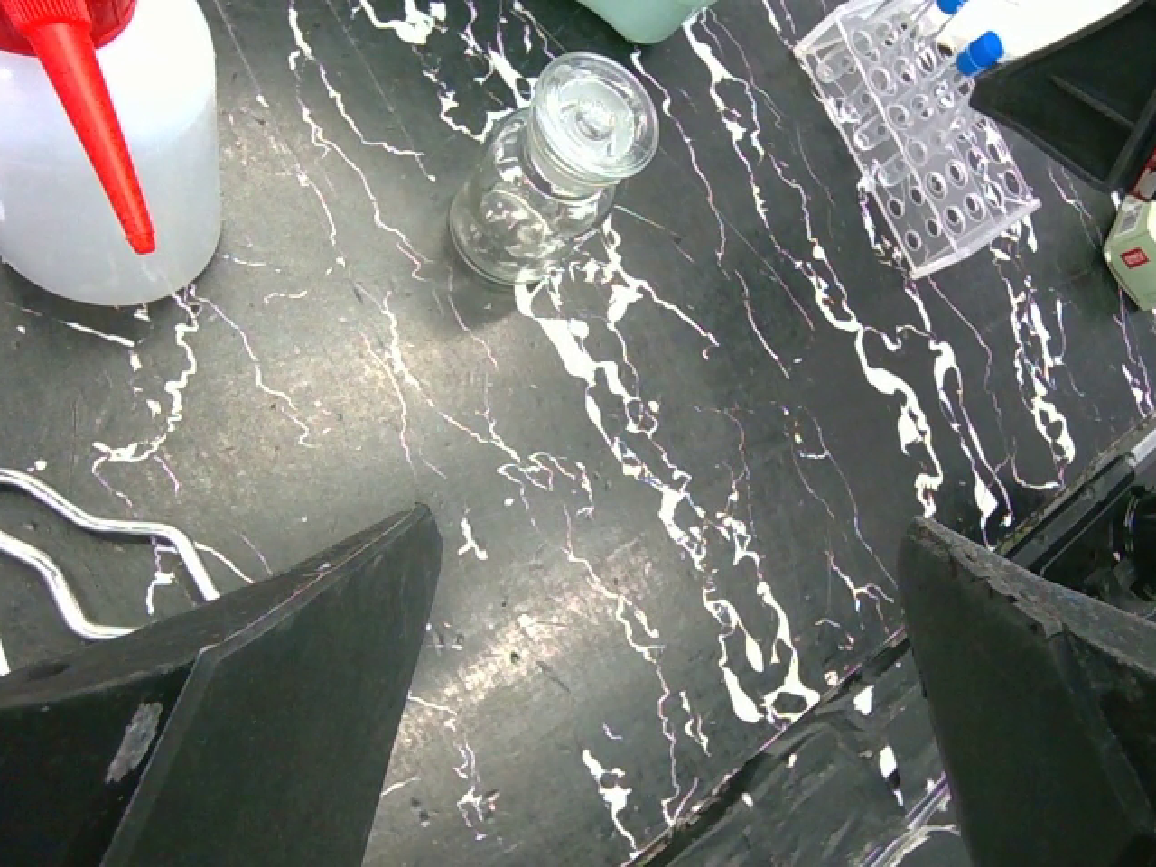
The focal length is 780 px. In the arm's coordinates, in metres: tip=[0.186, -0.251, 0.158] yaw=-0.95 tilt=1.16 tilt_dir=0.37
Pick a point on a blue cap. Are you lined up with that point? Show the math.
Blue cap: pixel (983, 53)
Spot straight below the gripper: (460, 568)
Error right in the picture ≈ 0.179 m
Error up in the picture ≈ 0.211 m
Picture right, in the arm's axes = (cos(yaw), sin(yaw)) = (cos(-0.95), sin(-0.95)) = (0.582, -0.813)
Picture up, in the arm's axes = (-sin(yaw), cos(yaw)) = (0.813, 0.582)
Move = error right × picture right + error up × picture up = 0.179 × (0.582, -0.813) + 0.211 × (0.813, 0.582) = (0.276, -0.023) m
Goal = tip + move = (0.186, -0.251) + (0.276, -0.023) = (0.462, -0.274) m
Length of the move = √(0.276² + (-0.023)²) = 0.277 m
Lined up (within 0.02 m)? 0.277 ≥ 0.02, so no
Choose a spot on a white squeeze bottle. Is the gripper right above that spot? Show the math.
White squeeze bottle: pixel (67, 82)
Spot straight below the gripper: (460, 568)
Error right in the picture ≈ -0.101 m
Error up in the picture ≈ 0.064 m
Picture right, in the arm's axes = (cos(yaw), sin(yaw)) = (cos(-0.95), sin(-0.95)) = (0.582, -0.813)
Picture up, in the arm's axes = (-sin(yaw), cos(yaw)) = (0.813, 0.582)
Move = error right × picture right + error up × picture up = -0.101 × (0.582, -0.813) + 0.064 × (0.813, 0.582) = (-0.007, 0.119) m
Goal = tip + move = (0.186, -0.251) + (-0.007, 0.119) = (0.179, -0.132) m
Length of the move = √((-0.007)² + 0.119²) = 0.119 m
Lined up (within 0.02 m)? 0.119 ≥ 0.02, so no
